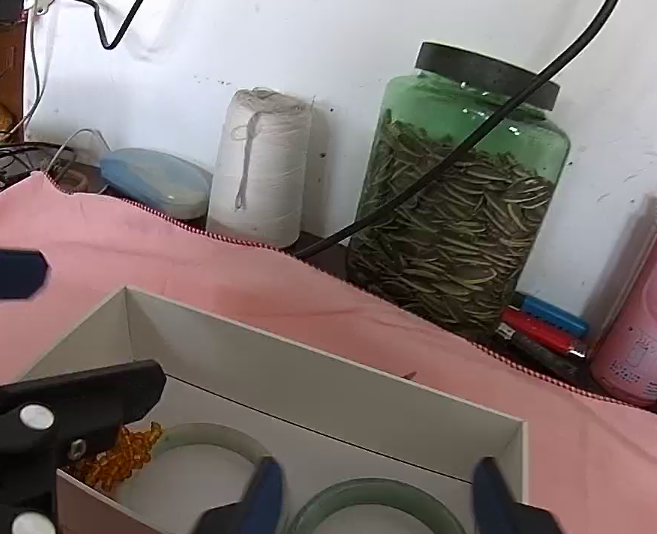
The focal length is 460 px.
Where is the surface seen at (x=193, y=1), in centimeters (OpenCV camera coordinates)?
(-12.7, -24.9, 36.1)

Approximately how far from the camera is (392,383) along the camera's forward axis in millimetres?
173

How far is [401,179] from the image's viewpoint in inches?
10.32

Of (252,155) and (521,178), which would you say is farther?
(252,155)

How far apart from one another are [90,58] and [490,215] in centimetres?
46.8

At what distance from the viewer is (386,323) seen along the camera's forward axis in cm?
23.6

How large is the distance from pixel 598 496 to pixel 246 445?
0.172 metres

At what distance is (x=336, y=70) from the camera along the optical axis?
0.334m

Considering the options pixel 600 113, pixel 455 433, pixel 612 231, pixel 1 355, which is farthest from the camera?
pixel 612 231

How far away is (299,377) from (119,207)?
0.205 meters

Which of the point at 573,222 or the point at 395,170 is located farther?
the point at 573,222

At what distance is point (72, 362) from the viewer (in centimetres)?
16.6

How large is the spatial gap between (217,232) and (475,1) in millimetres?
250

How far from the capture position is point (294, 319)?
0.792 ft

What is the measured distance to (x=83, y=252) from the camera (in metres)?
0.293

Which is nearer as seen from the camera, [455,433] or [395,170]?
[455,433]

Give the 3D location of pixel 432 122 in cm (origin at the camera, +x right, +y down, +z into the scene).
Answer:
(5.5, -8.2, 24.4)

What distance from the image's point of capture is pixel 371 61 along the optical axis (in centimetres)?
31.9

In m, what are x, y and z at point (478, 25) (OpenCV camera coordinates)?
(0.096, -0.172, 0.275)

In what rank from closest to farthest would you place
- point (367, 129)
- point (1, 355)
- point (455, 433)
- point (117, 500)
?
1. point (117, 500)
2. point (455, 433)
3. point (1, 355)
4. point (367, 129)

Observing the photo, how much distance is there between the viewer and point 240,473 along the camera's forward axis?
6.71 inches

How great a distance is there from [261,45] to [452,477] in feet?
1.132
